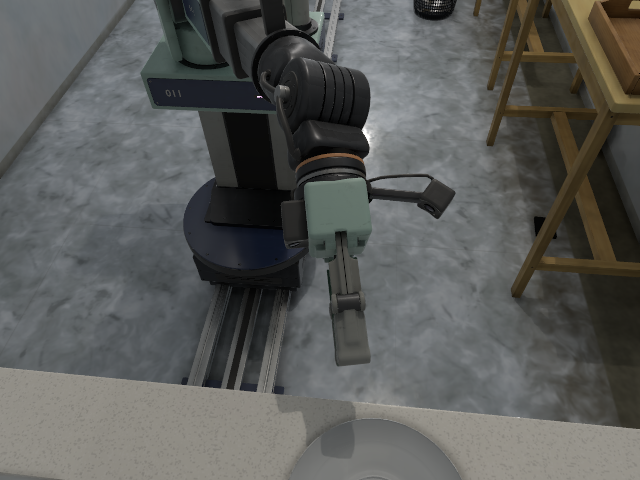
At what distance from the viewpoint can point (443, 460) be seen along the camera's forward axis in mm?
389

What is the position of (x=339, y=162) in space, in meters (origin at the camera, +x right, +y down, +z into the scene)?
(0.016, -0.065, 0.409)

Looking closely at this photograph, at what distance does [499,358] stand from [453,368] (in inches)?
5.65

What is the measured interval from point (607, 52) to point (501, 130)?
1.037m

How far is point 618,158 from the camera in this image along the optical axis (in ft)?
6.112

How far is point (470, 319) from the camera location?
1515 millimetres

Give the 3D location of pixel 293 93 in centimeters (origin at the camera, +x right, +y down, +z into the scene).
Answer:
(-2.3, -13.0, 42.8)

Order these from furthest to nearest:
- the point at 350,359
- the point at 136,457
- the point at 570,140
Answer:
the point at 570,140, the point at 136,457, the point at 350,359

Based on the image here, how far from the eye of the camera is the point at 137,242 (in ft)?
5.744

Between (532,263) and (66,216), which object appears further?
(66,216)

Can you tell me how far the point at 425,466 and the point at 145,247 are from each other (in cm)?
152.8

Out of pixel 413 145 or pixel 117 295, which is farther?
pixel 413 145

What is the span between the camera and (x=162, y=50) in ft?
3.389

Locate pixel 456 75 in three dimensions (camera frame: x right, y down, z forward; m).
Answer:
(0.669, -0.806, 2.372)

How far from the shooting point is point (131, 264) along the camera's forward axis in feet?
5.538

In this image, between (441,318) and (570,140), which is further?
(570,140)

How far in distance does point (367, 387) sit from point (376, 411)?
994 millimetres

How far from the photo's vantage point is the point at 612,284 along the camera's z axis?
5.194ft

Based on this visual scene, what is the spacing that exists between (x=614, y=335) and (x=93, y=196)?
1894mm

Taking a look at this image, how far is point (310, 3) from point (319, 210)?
2864mm

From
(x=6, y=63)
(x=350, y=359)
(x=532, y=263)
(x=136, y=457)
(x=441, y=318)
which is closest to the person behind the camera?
(x=350, y=359)

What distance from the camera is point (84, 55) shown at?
2.501m

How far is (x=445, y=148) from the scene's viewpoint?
2.032 metres
